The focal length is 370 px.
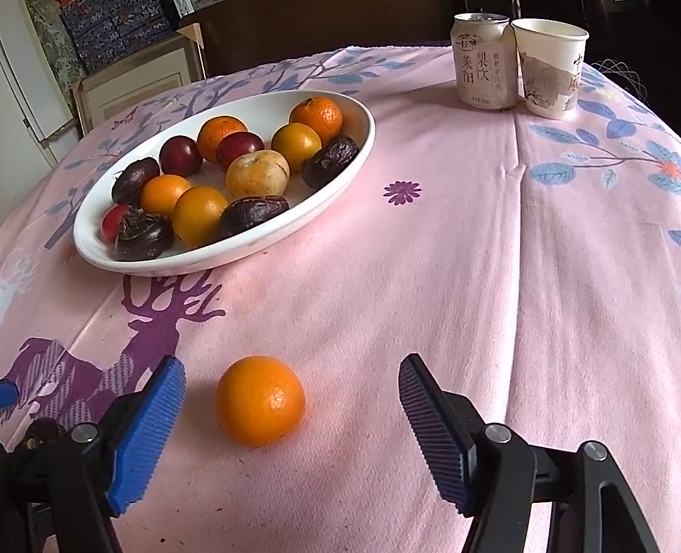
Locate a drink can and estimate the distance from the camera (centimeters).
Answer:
[481,59], 27.1 centimeters

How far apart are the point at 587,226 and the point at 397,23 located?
3.342 feet

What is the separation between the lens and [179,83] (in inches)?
41.58

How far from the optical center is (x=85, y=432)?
0.065m

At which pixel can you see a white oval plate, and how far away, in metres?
[350,175], 0.209 metres

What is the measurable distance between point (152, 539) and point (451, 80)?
1.554 feet

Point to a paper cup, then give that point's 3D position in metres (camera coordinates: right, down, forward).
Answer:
(550, 65), at (0.185, -0.173, 0.236)

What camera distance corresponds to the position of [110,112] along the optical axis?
113.0 centimetres

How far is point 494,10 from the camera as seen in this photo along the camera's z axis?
75.4 cm

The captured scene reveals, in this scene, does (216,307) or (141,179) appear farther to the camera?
(141,179)

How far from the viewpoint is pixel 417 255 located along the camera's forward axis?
0.202m

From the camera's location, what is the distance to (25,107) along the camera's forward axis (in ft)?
3.019

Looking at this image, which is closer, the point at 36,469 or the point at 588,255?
the point at 36,469

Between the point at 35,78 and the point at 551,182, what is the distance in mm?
1686

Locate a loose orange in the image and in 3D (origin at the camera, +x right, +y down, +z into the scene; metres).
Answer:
(259,400), at (-0.029, 0.046, 0.128)

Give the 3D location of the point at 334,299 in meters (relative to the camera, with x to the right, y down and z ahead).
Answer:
(-0.003, 0.012, 0.192)

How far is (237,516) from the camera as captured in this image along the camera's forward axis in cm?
12.1

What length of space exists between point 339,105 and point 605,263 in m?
0.243

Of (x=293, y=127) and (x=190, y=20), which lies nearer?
(x=293, y=127)

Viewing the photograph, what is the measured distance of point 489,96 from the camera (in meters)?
0.295

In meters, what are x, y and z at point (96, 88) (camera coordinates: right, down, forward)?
(-0.942, -0.750, 1.076)
